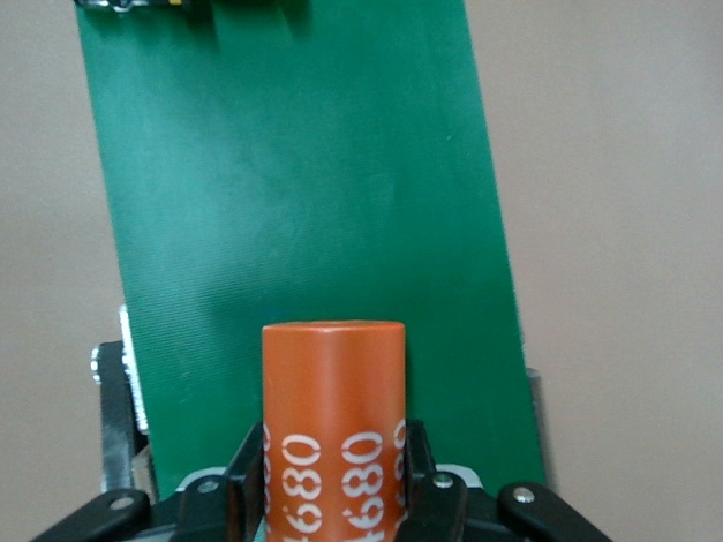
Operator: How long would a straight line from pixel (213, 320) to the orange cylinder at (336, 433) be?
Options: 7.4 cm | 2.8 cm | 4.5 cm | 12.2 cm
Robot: 7.4 cm
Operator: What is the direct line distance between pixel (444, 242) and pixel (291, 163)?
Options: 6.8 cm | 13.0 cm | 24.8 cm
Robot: 6.8 cm
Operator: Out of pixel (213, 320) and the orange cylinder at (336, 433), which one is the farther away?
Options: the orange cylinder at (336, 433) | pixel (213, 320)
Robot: pixel (213, 320)
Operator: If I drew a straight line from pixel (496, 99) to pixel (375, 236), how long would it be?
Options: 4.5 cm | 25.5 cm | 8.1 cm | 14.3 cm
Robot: 14.3 cm
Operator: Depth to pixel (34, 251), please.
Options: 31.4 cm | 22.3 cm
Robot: 22.3 cm
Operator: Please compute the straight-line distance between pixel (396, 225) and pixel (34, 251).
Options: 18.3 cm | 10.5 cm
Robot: 18.3 cm
